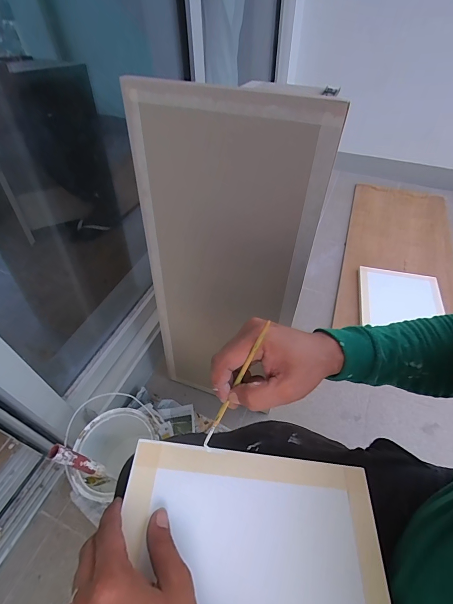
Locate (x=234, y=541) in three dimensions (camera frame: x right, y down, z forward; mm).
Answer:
(8, 231, 298)

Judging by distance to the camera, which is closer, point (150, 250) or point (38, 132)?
point (150, 250)

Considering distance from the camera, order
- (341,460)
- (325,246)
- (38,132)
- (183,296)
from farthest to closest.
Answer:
(325,246), (38,132), (183,296), (341,460)

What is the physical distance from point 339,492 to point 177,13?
942 millimetres

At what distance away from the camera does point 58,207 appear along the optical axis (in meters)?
1.161

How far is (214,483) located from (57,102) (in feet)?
3.045

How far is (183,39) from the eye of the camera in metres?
0.718

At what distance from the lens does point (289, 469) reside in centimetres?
34.7

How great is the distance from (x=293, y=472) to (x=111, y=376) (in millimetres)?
539

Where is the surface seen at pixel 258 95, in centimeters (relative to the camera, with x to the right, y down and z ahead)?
(3.7, -24.1, 36.2)

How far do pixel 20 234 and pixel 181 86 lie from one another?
3.658 feet

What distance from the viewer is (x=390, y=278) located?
111.8cm

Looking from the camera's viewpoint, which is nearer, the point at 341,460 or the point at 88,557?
the point at 88,557

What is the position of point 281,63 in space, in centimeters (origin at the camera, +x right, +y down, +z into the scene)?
(24.8, -108.0, 140.6)

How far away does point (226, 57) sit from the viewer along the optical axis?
110.3 cm

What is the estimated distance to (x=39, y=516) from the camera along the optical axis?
0.695m

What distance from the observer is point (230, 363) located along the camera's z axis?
287 mm

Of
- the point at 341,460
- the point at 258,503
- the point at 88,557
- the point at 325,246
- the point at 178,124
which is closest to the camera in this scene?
the point at 88,557

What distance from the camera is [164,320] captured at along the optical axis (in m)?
0.723

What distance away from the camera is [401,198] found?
4.589 feet

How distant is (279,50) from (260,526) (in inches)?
68.37

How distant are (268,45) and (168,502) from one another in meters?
1.670
